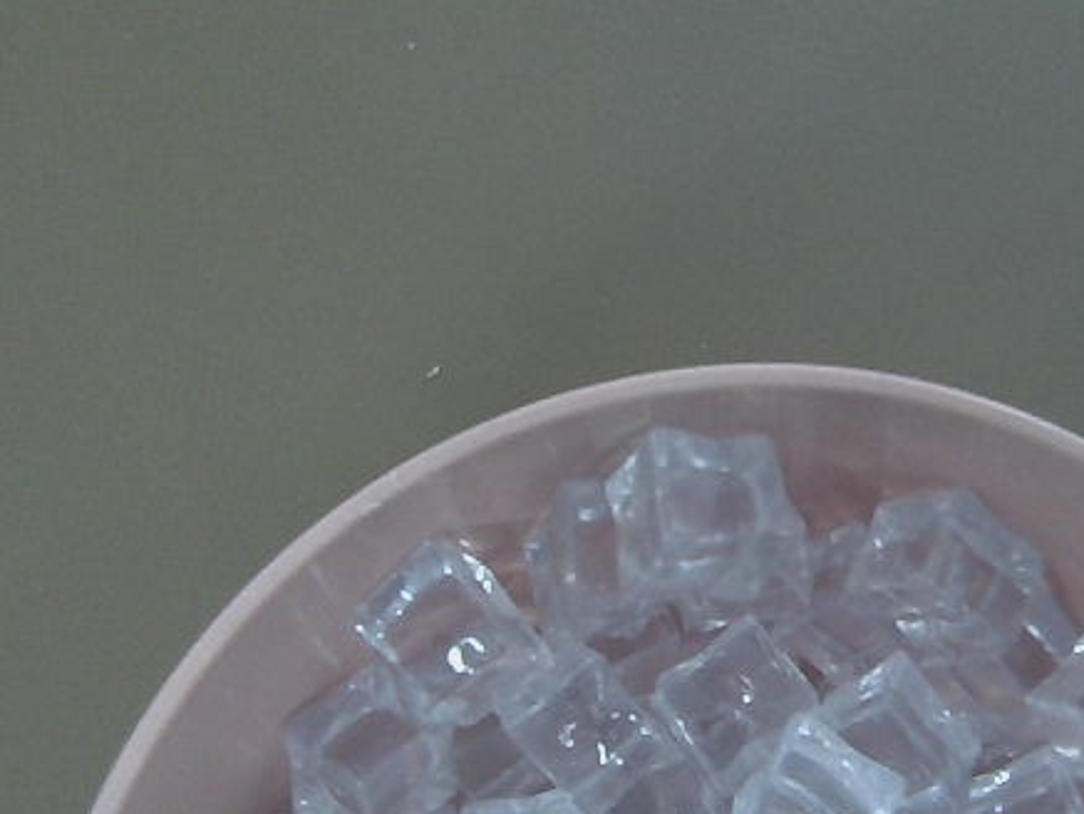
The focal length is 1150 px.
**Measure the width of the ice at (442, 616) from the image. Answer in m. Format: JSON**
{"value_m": 0.021}

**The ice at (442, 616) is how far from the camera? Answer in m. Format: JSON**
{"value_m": 0.196}

